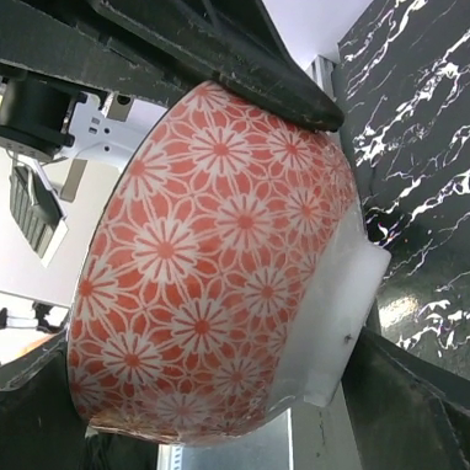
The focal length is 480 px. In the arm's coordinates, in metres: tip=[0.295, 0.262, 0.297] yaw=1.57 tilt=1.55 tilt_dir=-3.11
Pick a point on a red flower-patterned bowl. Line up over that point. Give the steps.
Red flower-patterned bowl: pixel (234, 270)
Where the gripper would land: right of the picture
Gap right in the picture ~ 0.044 m (as if seen from straight overhead; perspective puts the point's pixel left of the landing spot)
Gap up in the picture ~ -0.014 m
Picture right, in the arm's axes = (cos(yaw), sin(yaw)) = (cos(1.57), sin(1.57)) = (0.001, 1.000)
Picture up, in the arm's axes = (-sin(yaw), cos(yaw)) = (-1.000, 0.001)
Move = gap right * picture right + gap up * picture up = 0.044 * (0.001, 1.000) + (-0.014) * (-1.000, 0.001) = (0.014, 0.044) m
Target = tip + move = (0.295, 0.262) + (0.014, 0.044) = (0.309, 0.306) m
Length of the move = sqrt(0.014**2 + 0.044**2) = 0.046 m
Already lined up (within 0.02 m)? 0.046 >= 0.02, so no
